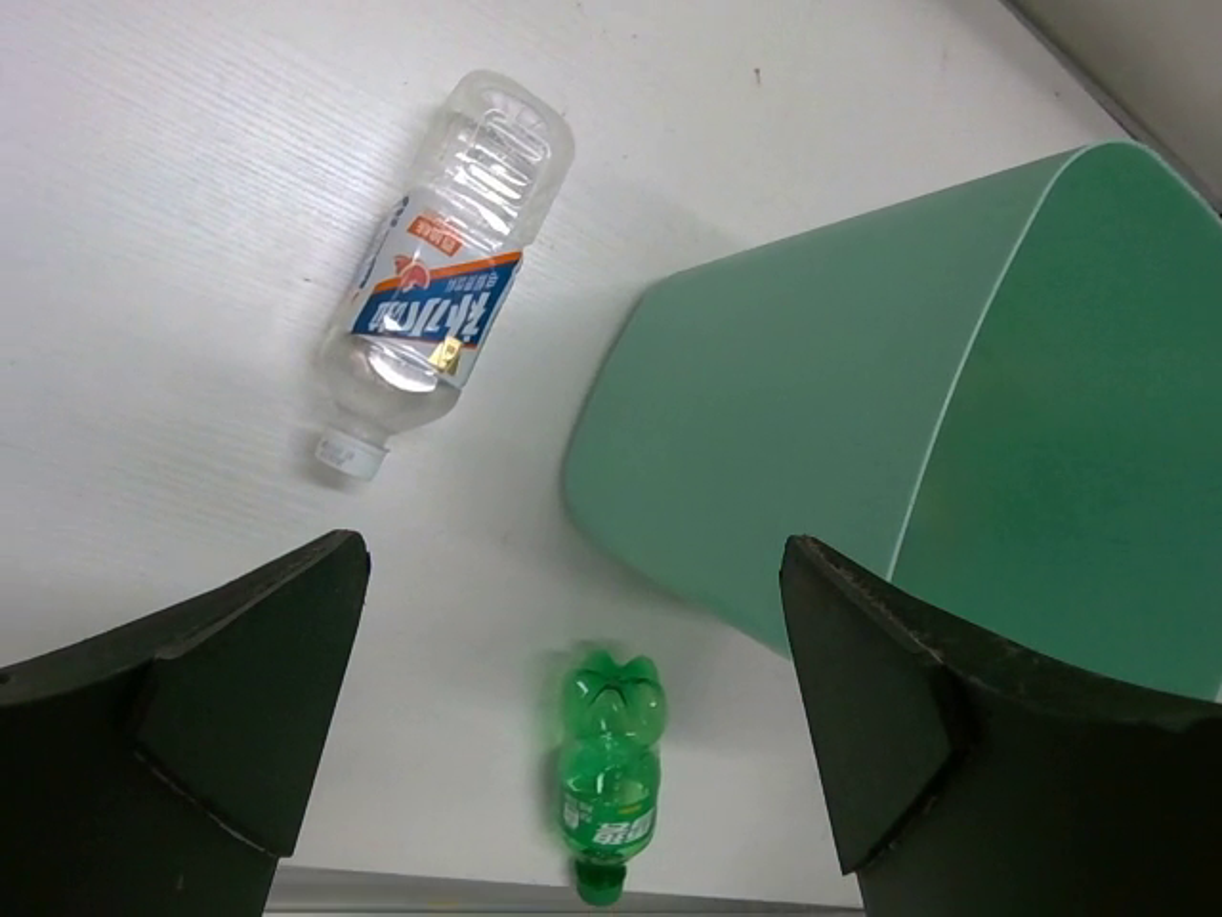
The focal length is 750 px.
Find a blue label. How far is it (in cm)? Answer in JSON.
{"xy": [413, 306], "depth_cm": 33.1}
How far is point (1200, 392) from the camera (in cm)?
32.4
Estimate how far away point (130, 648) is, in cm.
8.6
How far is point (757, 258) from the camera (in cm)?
35.4
